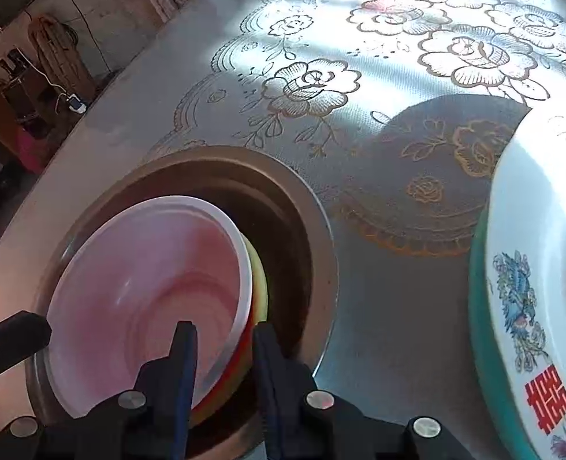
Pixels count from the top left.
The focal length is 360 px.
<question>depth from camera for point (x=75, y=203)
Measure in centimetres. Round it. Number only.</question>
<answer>31</answer>
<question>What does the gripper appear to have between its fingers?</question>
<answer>The rim of a bowl</answer>
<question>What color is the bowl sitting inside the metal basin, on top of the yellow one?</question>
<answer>Pink</answer>
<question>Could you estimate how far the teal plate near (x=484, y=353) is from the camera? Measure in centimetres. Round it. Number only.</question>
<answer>11</answer>
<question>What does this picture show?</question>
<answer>A black gripper is over a pink bowl nested in a metal basin on a table with a floral-patterned covering, with a white patterned plate at the right.</answer>
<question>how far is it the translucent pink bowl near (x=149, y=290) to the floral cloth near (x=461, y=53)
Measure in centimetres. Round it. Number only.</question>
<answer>30</answer>
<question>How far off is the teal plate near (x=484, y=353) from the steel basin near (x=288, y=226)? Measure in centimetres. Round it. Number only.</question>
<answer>10</answer>
